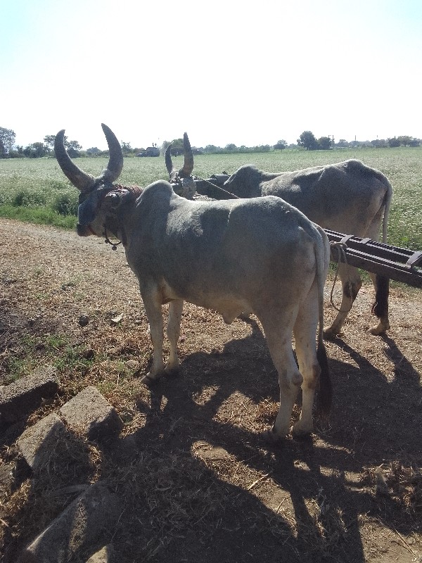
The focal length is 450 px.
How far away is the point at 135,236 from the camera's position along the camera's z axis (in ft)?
17.4

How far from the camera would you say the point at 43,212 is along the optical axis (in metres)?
16.8

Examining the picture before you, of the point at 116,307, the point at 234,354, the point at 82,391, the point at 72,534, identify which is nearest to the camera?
the point at 72,534

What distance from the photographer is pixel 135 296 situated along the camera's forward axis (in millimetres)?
8023

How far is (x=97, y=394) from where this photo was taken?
4.92 m

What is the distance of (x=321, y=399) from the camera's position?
4.29 metres

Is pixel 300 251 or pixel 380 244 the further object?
pixel 380 244

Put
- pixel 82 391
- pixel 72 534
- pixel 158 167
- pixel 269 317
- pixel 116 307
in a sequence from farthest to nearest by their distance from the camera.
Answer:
pixel 158 167 > pixel 116 307 > pixel 82 391 > pixel 269 317 > pixel 72 534

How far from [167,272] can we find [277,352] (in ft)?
4.91

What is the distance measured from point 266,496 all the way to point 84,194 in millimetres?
4018

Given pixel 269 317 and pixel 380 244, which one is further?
pixel 380 244

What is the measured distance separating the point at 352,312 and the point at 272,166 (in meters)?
34.3

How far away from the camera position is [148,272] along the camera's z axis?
5.13 meters

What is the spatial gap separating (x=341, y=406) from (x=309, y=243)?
2187 millimetres

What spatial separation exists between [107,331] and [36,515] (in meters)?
3.11

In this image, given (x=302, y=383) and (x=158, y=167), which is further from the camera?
(x=158, y=167)

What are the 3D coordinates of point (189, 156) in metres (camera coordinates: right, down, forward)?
(-0.30, -1.75, 6.27)

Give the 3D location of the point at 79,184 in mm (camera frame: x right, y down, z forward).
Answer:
(-1623, -1197, 5551)

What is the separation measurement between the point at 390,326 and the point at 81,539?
5.21m

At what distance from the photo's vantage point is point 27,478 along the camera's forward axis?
14.0ft

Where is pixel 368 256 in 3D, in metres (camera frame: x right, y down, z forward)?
(1.59, -0.25, 4.55)

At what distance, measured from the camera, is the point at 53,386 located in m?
5.30

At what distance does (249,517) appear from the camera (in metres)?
3.60
